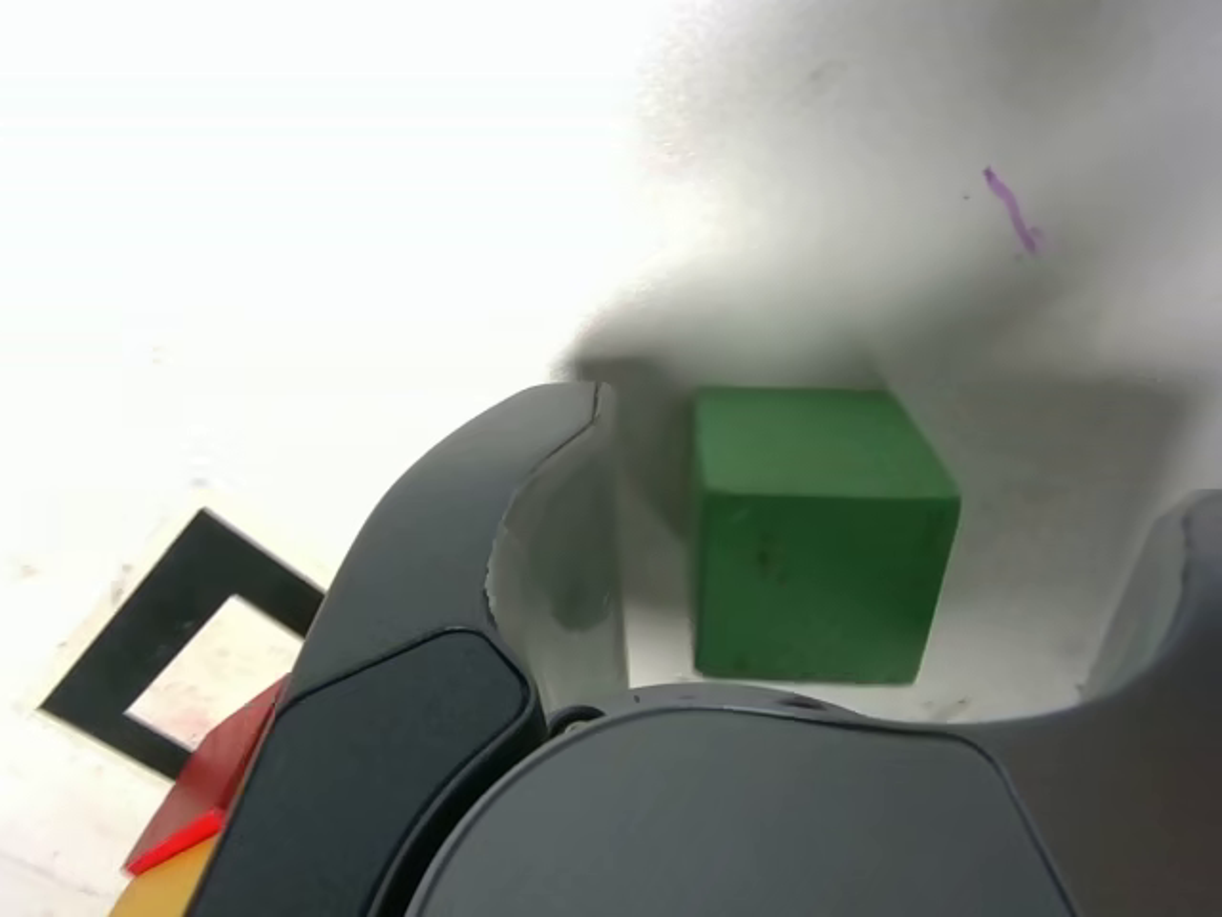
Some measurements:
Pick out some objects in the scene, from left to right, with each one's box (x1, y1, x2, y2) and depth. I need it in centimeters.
- red block: [124, 678, 284, 875], 17.5 cm
- green cube: [693, 390, 960, 684], 11.6 cm

